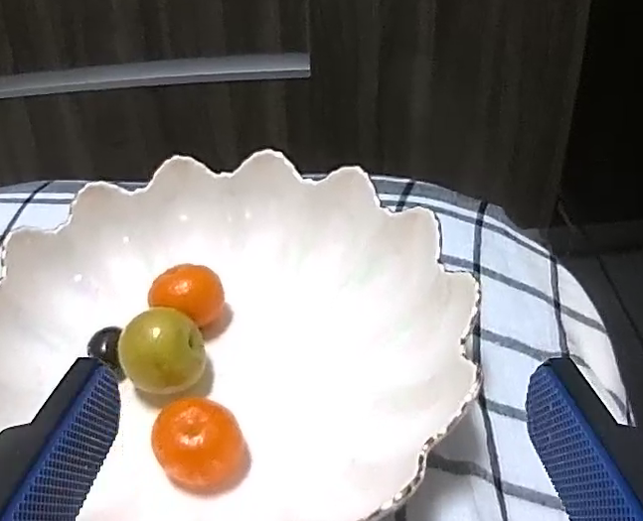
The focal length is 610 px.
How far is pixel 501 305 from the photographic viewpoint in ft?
1.246

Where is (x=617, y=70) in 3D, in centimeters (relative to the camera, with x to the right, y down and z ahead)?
(39.1, -24.1, 71.0)

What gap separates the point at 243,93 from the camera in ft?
2.854

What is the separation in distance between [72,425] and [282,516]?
7.98 inches

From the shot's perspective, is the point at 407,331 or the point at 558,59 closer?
the point at 407,331

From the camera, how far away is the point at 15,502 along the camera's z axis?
0.244 feet

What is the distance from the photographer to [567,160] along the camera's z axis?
3.030 feet

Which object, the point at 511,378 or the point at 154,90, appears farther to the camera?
the point at 154,90

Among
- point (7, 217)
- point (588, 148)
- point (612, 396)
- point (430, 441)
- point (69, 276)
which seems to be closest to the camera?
point (430, 441)

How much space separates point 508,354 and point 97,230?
0.272 metres

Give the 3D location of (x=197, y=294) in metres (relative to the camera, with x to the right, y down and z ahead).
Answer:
(-0.072, 0.020, 0.352)

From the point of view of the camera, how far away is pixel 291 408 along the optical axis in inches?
13.03

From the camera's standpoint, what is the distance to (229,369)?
35.2 centimetres

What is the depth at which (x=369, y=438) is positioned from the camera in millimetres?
304

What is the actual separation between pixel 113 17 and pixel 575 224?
76.6 cm

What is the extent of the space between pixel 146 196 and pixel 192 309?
0.096 meters

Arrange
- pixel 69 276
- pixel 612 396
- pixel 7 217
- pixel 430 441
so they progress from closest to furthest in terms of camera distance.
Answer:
1. pixel 430 441
2. pixel 612 396
3. pixel 69 276
4. pixel 7 217

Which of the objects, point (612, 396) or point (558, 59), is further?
point (558, 59)

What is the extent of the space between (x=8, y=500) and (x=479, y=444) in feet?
0.881

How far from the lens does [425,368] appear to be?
0.309 m

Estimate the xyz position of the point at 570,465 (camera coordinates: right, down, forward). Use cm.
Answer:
(4.2, 3.6, 9.4)

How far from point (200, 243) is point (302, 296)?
0.079m

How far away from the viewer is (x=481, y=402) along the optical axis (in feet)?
1.074
